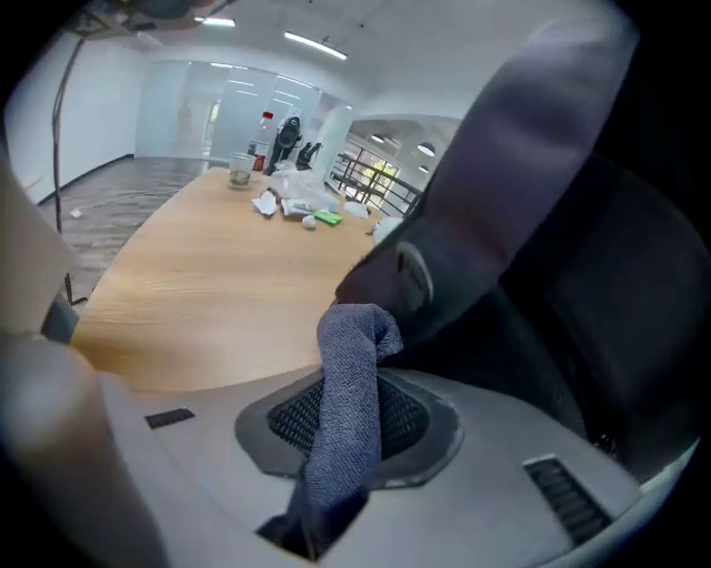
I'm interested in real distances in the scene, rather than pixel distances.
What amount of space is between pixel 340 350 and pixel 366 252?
13.13 inches

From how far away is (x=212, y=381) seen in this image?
106 millimetres

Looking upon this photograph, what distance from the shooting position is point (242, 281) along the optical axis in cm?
19.4

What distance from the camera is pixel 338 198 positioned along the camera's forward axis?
28.04 inches

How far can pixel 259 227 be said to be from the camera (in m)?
0.290

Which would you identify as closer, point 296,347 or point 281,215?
point 296,347

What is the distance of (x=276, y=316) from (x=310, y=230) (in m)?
0.242

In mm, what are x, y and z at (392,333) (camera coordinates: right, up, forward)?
(26, -34, 107)

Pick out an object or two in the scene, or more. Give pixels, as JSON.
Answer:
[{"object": "backpack", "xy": [556, 279]}]

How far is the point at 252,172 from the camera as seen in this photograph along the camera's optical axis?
447mm

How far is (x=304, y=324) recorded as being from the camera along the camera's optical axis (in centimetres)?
19.2

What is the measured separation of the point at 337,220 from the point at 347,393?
442 millimetres

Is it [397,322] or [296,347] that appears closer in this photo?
[397,322]

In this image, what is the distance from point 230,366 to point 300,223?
325 mm

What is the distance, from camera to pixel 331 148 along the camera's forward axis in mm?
3858

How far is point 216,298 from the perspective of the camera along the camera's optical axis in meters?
0.160

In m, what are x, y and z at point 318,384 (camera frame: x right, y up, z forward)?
(-0.019, -0.055, 0.080)
